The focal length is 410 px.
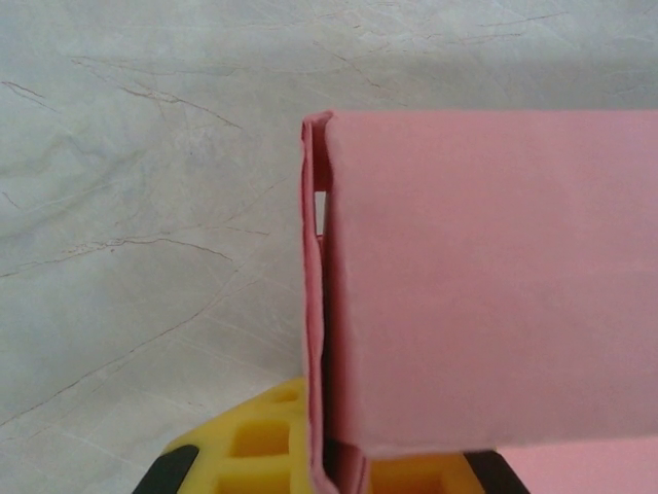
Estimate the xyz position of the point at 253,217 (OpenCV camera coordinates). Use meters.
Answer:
(-0.028, -0.012, 0.160)

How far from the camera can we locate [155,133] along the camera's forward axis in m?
0.164

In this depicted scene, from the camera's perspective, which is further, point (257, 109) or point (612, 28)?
point (612, 28)

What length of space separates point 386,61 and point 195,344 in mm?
144

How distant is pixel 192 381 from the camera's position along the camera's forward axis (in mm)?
147

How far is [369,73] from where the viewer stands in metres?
0.177

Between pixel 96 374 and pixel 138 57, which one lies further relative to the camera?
pixel 138 57

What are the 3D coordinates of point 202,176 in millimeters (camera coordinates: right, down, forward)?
(-49, -29, 162)

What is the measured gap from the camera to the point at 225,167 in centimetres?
16.4

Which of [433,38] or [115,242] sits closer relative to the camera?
[115,242]

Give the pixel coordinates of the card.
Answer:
(494, 278)

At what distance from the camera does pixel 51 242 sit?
0.499 feet

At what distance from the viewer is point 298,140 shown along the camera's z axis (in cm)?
16.9

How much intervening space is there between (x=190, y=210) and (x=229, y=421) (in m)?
0.106

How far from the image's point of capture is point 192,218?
158 millimetres

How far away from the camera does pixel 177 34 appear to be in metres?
0.173

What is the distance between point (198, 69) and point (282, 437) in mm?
155

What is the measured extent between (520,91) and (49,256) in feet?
0.687
